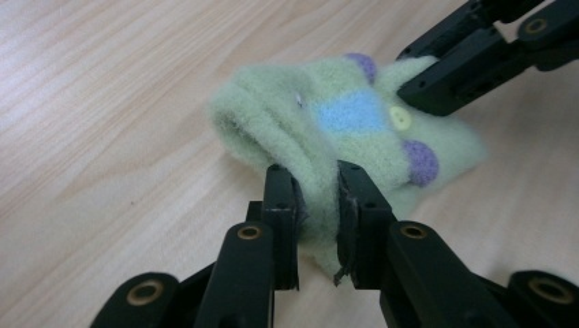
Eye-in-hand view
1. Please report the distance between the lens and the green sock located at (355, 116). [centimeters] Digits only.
10.3
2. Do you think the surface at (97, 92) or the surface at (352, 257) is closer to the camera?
surface at (352, 257)
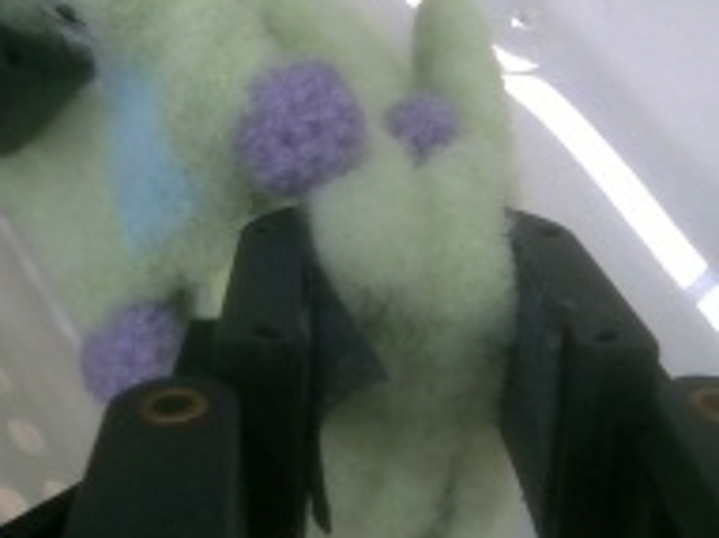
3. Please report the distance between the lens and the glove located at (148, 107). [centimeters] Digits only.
9.0
